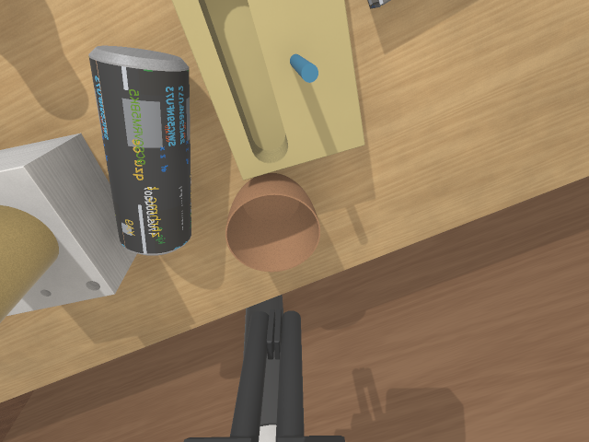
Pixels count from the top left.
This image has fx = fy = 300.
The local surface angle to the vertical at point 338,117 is 90 deg.
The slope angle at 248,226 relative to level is 73 deg.
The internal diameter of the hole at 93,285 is 0.9 centimetres.
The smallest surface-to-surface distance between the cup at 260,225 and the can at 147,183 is 3.1 centimetres.
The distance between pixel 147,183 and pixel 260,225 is 10.5 centimetres.
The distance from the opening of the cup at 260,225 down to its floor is 5.4 centimetres.
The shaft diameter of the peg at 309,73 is 0.7 centimetres.
